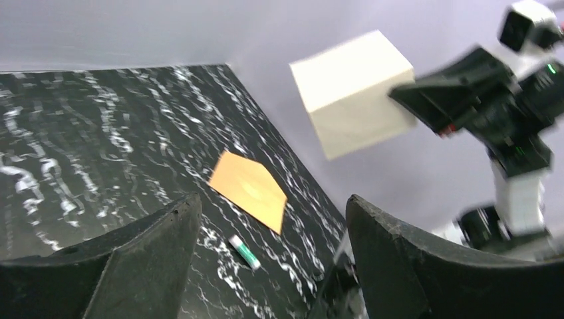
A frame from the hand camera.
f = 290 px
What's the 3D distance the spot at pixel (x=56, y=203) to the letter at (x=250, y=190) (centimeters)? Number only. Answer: 40.9
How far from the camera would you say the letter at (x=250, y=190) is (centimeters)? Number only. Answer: 73.7
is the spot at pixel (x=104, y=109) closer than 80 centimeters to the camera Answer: Yes
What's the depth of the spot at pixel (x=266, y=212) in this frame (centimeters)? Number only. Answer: 73.1
